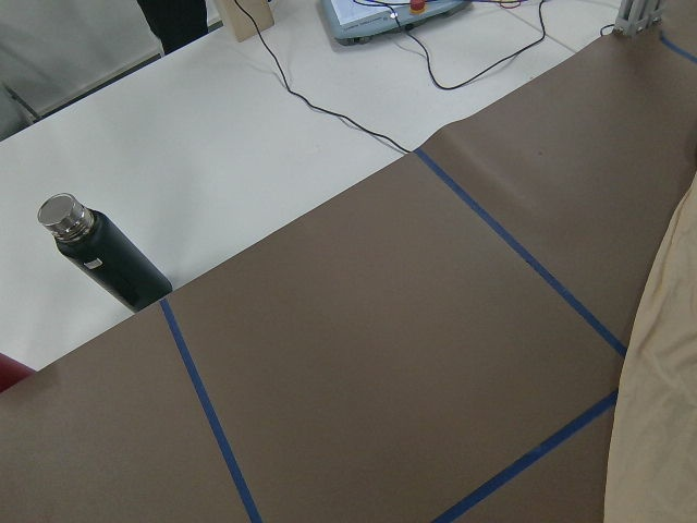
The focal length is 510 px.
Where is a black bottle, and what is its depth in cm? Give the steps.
Pixel: (88, 239)
Opposite edges: (83, 271), (121, 233)
Span in the image = sqrt((121 - 83)**2 + (271 - 233)**2) = 54 px
True span ~ 6.5 cm
Distance = focal length * true span / span in the image = 510 * 6.5 / 54 = 61.4 cm
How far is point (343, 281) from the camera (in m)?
0.62
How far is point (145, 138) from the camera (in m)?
1.00
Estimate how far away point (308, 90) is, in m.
0.98
